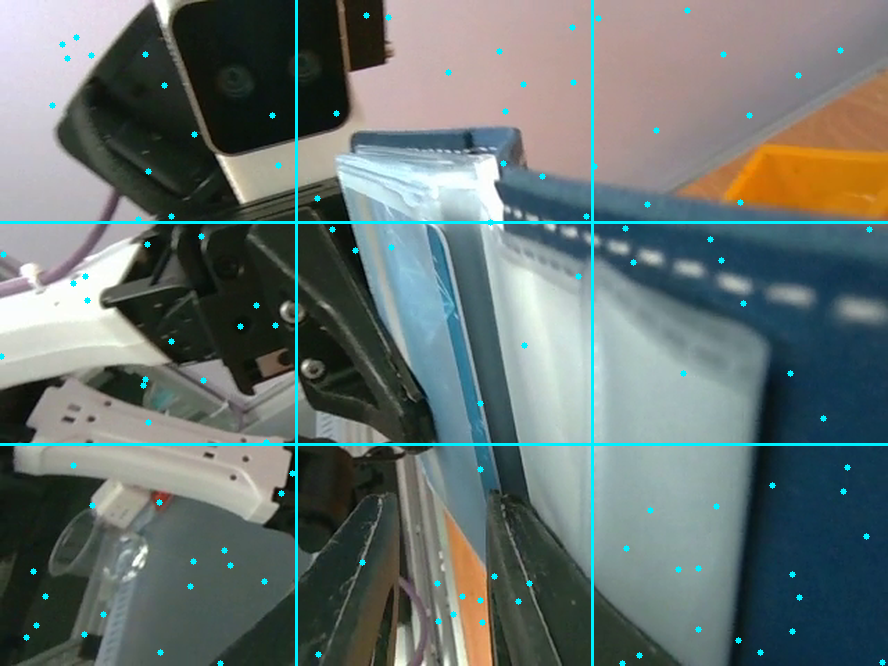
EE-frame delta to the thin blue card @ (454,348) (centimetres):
right by 0, then up by 3, then forward by 1
